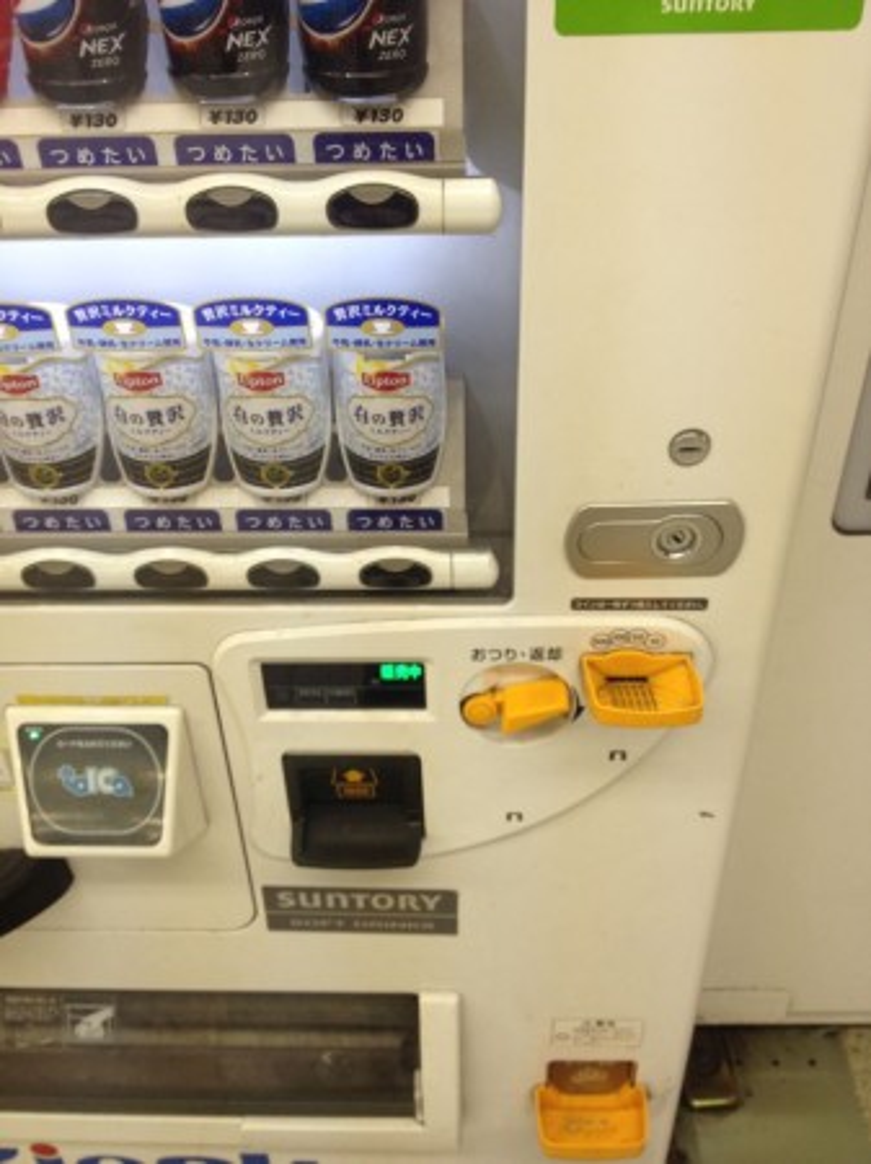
What's the camera's distance to the digital display seen at (347,686), in inches? Round it. Leave out the unit. 39
Please identify which of the point at (590,782) and the point at (339,133) is nearest the camera. point at (339,133)
Can you tell me which is farther away, the point at (807,567) or the point at (187,694)? point at (807,567)
how far apart the point at (339,133) and the digital display seen at (347,686)
Use inches. Round it. Leave out the unit. 14
